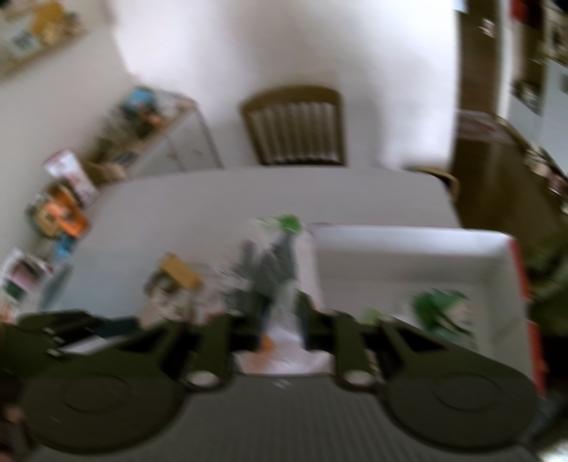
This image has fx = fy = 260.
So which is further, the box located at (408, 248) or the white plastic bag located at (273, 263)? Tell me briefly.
Looks like the box.
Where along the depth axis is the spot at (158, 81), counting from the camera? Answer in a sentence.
Its depth is about 100.4 cm.
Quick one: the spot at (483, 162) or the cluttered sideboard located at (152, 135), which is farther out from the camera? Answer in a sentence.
The more distant is the spot at (483, 162).
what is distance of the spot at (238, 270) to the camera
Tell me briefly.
Approximately 12.9 cm.
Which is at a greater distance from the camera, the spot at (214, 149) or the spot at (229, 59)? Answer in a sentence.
The spot at (214, 149) is further.
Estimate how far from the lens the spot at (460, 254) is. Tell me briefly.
Somewhere near 27.8 cm.
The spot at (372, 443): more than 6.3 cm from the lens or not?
No
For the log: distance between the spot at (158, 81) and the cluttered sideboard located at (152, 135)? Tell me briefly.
Roughly 34.2 cm in a straight line.
